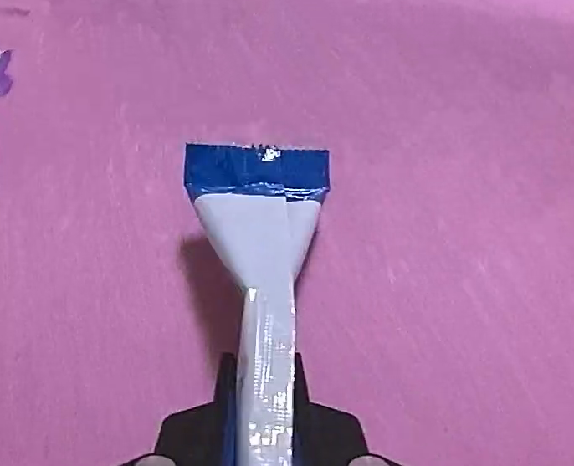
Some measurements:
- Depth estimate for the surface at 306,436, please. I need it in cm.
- Approx. 9.0 cm
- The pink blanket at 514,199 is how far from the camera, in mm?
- Approx. 141 mm
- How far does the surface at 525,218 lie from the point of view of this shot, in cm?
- Approx. 13.8 cm
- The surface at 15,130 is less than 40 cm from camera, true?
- Yes
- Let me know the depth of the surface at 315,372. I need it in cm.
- Approx. 12.7 cm
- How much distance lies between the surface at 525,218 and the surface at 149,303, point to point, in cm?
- Approx. 11.0 cm
